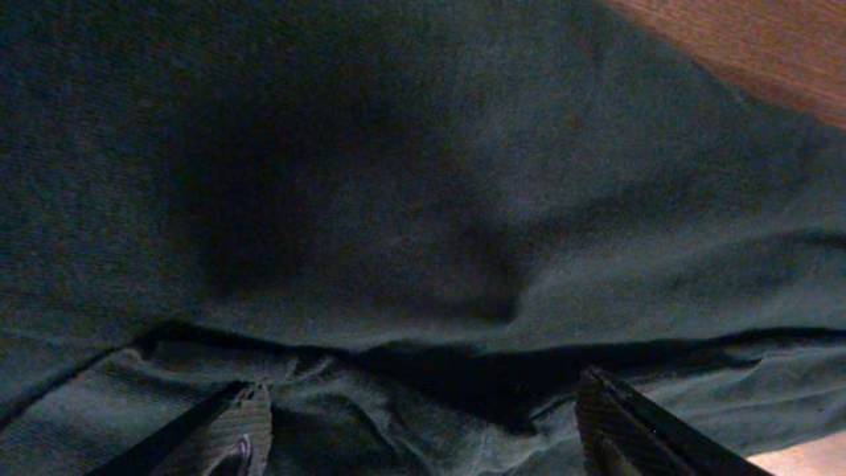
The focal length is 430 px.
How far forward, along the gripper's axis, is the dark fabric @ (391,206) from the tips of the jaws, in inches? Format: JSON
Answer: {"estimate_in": 0.7}
